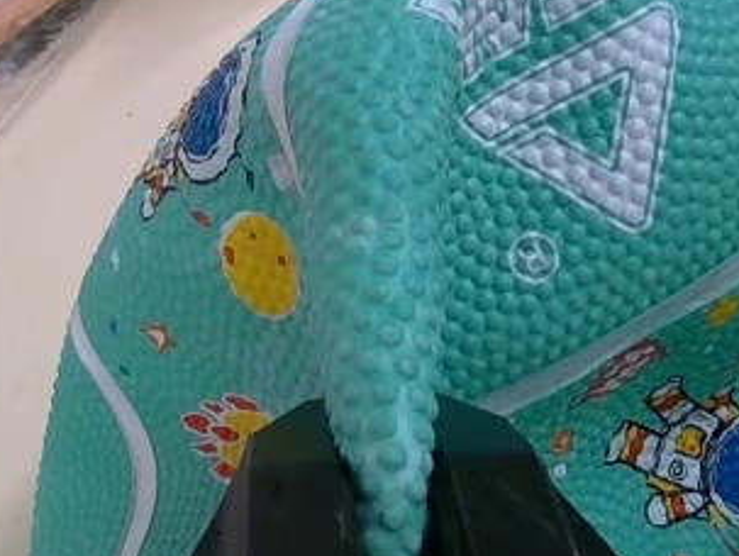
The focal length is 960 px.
### depth from camera for the surface at [632, 459]
Report lengths in cm.
13.9

### Tell me the distance from the camera to the surface at [159, 330]. Report lengths in cm.
12.2

### The surface at [257, 476] — depth? Report lengths in cm.
7.2

### Is the surface at [549, 154] nearer to the point the photo was taken from than the surface at [530, 491]? Return a boolean.
false

### How far back from the lens is the surface at [679, 293]? Report lengths in cm.
12.2

### The surface at [408, 362] — depth? Report lengths in cm.
7.6

### Between the surface at [632, 459] and the surface at [257, 476], how far is it? Report lengths in cm.
8.1

